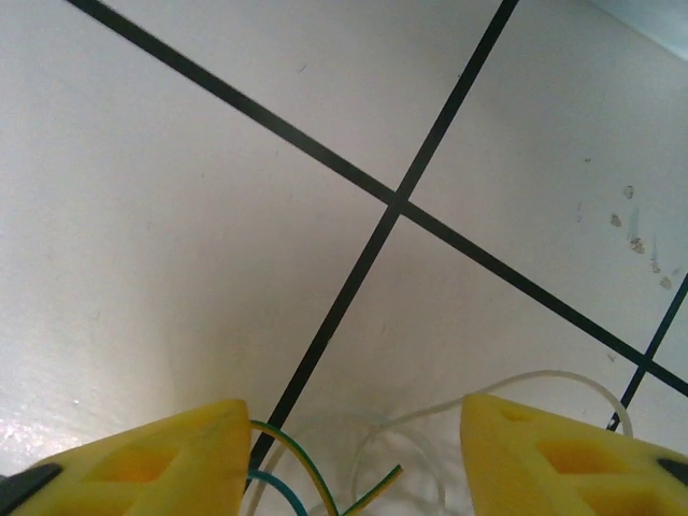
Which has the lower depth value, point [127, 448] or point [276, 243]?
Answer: point [127, 448]
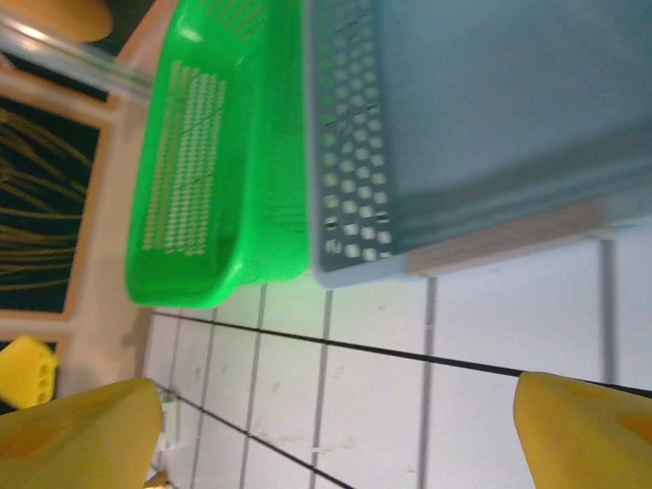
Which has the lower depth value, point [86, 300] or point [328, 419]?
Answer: point [328, 419]
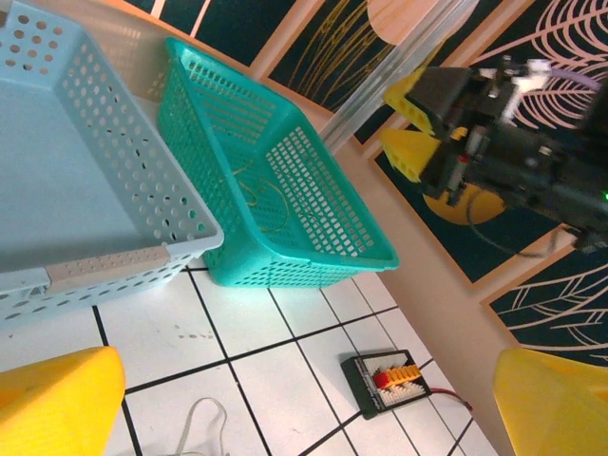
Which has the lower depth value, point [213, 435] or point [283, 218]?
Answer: point [213, 435]
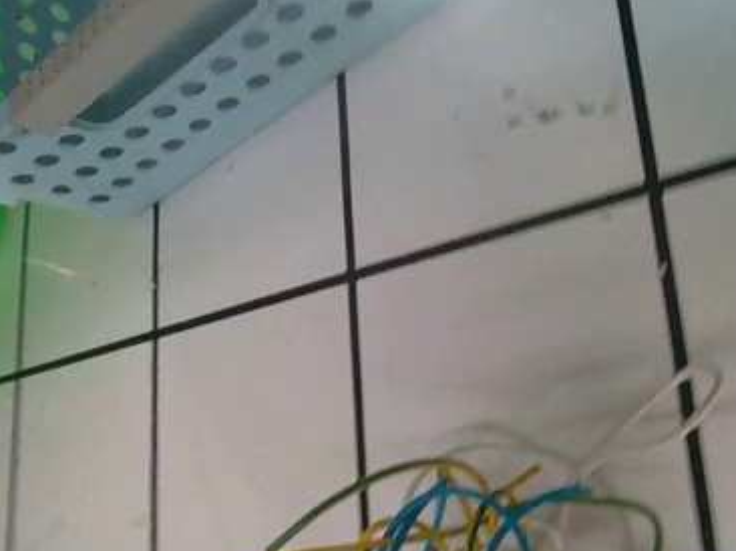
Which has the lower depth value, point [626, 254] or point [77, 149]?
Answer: point [626, 254]
